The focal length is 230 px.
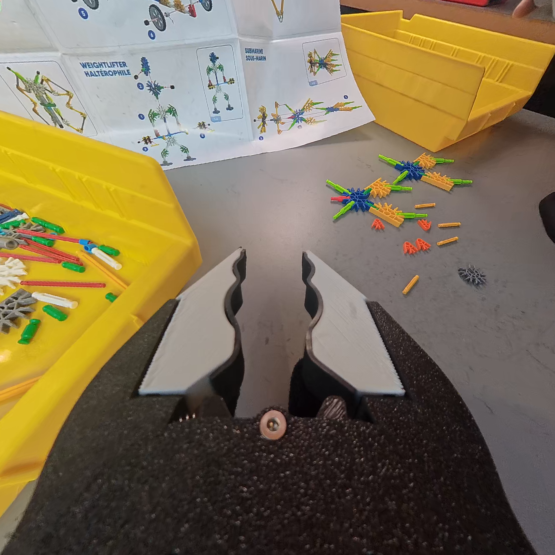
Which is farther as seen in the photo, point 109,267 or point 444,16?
point 444,16

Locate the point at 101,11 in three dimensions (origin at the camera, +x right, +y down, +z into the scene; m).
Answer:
(-0.167, -0.252, 0.221)

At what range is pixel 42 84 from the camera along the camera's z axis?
9.61 inches

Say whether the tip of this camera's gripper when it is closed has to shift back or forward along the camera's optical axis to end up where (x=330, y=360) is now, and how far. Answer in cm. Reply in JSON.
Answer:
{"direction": "back", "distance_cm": 8.1}

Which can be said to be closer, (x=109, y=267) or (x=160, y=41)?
(x=109, y=267)

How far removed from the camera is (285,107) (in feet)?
1.155

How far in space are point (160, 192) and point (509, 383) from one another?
27.2cm

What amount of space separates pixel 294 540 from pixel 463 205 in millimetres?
359

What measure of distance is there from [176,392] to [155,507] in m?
0.024

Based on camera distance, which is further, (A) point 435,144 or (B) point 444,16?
(B) point 444,16

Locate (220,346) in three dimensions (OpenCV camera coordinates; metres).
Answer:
(-0.019, 0.022, 0.075)

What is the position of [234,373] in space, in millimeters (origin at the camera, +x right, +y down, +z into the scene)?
(-13, 30, 72)

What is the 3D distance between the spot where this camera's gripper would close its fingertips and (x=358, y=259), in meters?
0.110

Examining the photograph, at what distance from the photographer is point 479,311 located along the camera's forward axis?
20.1cm

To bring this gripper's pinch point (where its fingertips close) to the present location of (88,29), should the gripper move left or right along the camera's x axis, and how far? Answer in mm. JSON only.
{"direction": "left", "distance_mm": 182}

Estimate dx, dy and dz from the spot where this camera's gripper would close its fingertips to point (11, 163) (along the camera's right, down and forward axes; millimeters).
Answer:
(-202, -72, 24)

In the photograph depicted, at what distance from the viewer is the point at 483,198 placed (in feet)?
0.970

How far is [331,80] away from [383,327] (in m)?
0.429

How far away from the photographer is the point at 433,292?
21.1cm

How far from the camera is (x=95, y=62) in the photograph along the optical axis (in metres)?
0.244

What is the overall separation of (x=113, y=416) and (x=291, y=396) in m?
0.121

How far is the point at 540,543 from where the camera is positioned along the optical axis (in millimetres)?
123

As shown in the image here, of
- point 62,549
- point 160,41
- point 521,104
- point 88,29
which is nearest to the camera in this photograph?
point 62,549

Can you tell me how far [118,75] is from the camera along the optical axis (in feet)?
0.847

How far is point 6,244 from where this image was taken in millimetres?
202

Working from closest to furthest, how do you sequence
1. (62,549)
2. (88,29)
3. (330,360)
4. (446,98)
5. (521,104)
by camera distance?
(62,549) → (330,360) → (88,29) → (446,98) → (521,104)

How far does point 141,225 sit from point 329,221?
0.597 ft
